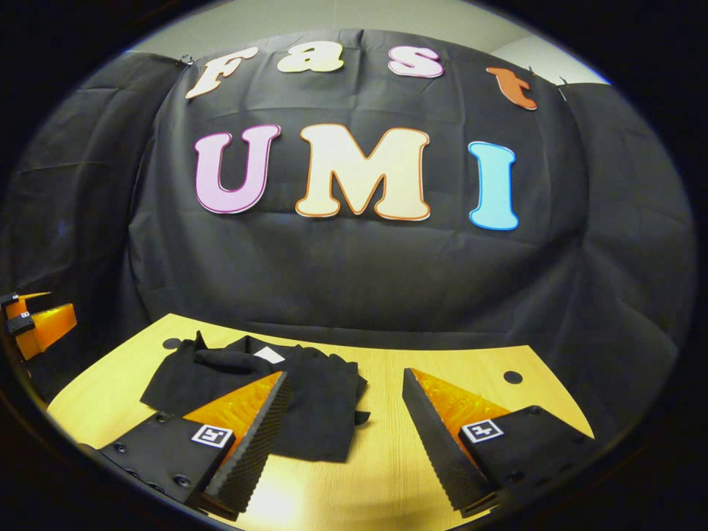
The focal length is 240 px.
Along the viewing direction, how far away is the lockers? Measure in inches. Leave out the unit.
No lockers in this image.

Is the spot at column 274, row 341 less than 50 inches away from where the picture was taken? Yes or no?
Yes.

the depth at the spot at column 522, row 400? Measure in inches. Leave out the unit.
12.2

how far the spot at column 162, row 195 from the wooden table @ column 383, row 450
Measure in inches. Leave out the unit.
39.7

